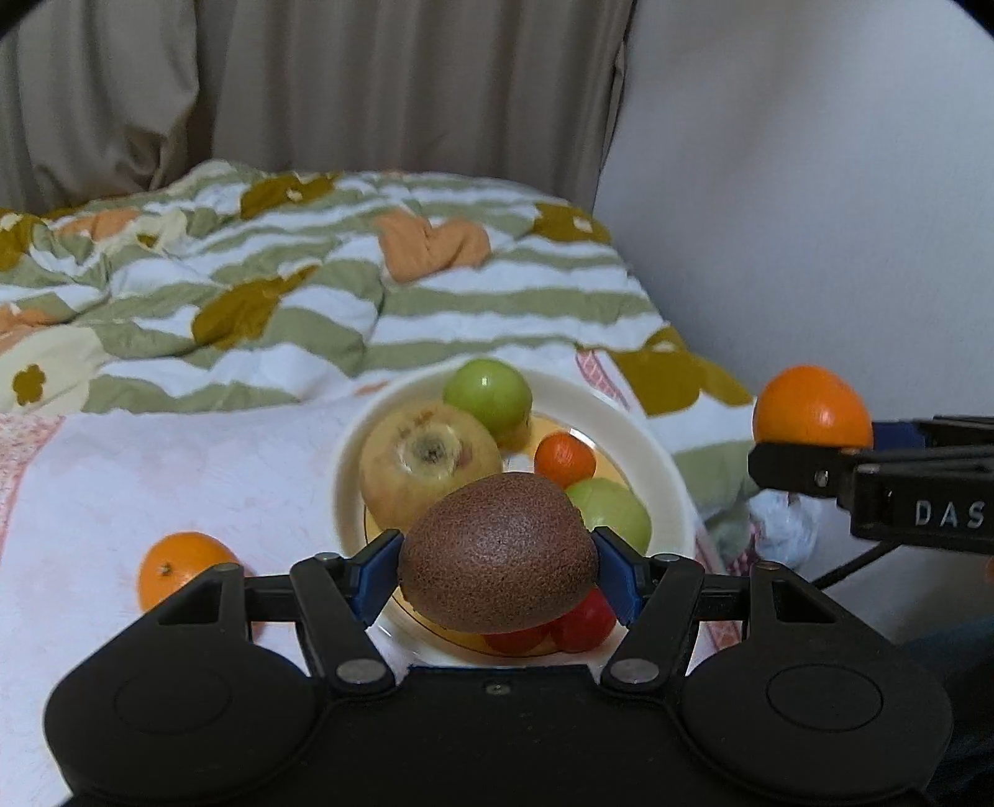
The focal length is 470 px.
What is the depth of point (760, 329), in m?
0.733
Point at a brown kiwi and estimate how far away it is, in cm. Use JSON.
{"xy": [497, 553], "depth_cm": 12.6}
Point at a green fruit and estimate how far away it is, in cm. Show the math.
Pixel: (488, 392)
Opposite edges: (458, 369), (525, 418)
Apparent size = √((525 - 458)² + (418 - 369)²) = 83 px
True size ≈ 4.8 cm
Depth = focal length · true size / apparent size = 470 · 4.8 / 83 = 27.2 cm
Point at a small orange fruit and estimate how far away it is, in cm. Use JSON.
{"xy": [564, 458], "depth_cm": 25.9}
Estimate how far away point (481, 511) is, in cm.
13.5
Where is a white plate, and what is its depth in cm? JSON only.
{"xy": [659, 460], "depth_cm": 27.4}
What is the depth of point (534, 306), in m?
0.727
